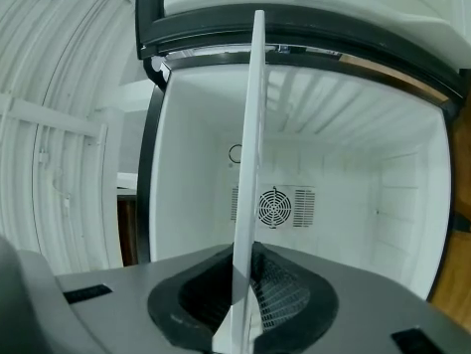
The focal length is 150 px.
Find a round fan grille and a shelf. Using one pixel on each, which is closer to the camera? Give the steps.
Round fan grille: pixel (273, 207), depth ≈ 33.6 cm
Shelf: pixel (248, 162), depth ≈ 9.3 cm
Depths: 9.3 < 33.6
Closer: shelf
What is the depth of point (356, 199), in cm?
31.8
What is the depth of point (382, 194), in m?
0.28
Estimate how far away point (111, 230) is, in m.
1.30
